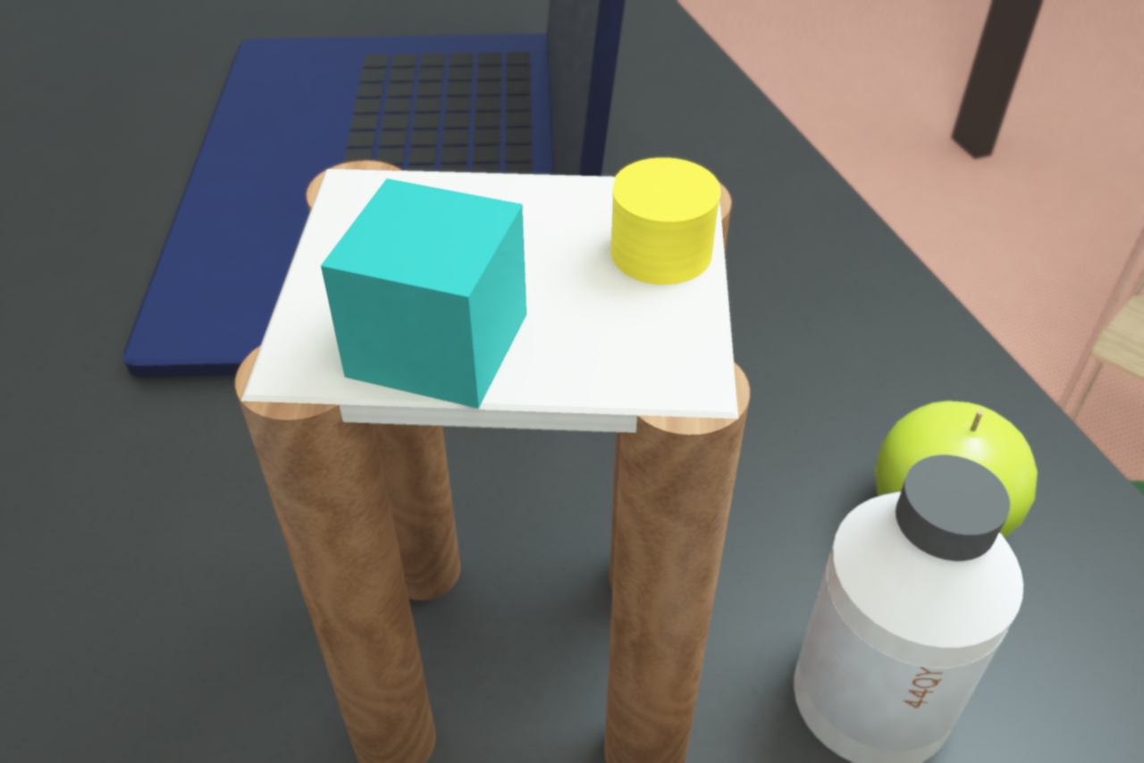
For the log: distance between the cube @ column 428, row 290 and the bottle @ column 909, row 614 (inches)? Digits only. 7
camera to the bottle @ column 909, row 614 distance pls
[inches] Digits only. 12
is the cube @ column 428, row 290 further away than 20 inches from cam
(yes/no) No.
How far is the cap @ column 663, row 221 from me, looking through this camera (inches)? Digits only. 10
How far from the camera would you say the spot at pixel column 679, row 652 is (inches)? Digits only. 12
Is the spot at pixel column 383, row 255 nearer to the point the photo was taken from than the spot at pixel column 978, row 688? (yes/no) Yes.
